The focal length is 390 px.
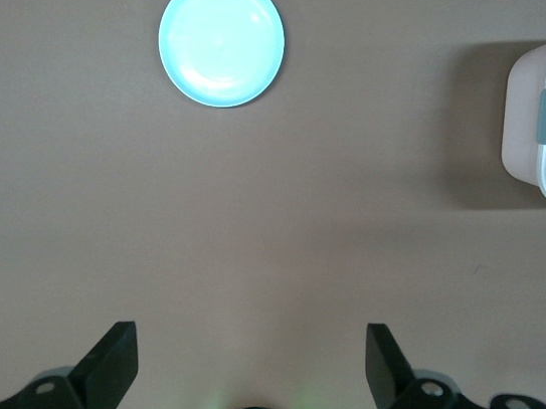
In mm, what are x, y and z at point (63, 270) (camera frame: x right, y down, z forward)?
(-358, 113, 667)

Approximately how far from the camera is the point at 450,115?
59.9cm

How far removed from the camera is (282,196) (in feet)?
2.07

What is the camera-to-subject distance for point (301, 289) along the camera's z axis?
665 millimetres

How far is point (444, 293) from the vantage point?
662mm

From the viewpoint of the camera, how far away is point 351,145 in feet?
2.01

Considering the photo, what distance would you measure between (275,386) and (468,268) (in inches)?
15.58

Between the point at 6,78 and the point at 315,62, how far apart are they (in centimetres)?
48.0

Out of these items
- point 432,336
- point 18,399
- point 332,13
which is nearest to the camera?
point 18,399

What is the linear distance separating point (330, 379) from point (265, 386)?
0.12m

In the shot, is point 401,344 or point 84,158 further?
point 401,344

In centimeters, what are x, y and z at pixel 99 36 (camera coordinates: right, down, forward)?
(-26.4, -25.5, 58.5)

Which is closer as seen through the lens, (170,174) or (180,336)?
(170,174)

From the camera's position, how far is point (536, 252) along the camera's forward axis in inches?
25.35

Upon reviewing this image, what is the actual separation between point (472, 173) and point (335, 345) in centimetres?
37.0

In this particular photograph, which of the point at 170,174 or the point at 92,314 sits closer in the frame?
the point at 170,174

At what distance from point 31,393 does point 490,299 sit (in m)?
0.72

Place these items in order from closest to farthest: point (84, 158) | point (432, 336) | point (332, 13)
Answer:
point (332, 13) → point (84, 158) → point (432, 336)

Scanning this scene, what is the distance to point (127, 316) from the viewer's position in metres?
0.68

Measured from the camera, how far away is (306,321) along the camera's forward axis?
26.67 inches

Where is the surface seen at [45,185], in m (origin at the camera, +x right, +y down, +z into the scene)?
(-0.372, -0.031, 0.635)

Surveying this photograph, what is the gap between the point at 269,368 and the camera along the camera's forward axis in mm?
698

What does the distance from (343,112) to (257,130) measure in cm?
13.6
